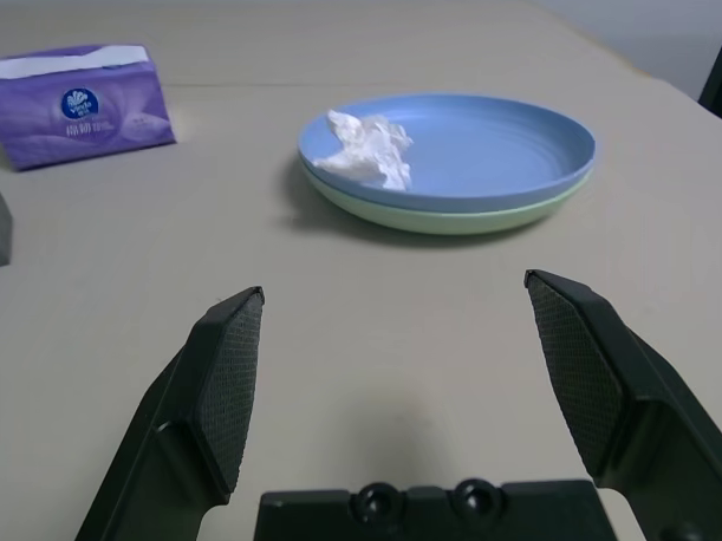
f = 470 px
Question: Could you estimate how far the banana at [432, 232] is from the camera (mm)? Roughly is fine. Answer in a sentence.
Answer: I can't find the banana in this picture.

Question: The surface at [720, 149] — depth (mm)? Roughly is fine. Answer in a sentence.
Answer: Its depth is about 357 mm.

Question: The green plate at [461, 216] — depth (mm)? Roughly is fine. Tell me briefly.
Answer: Looks like 245 mm.

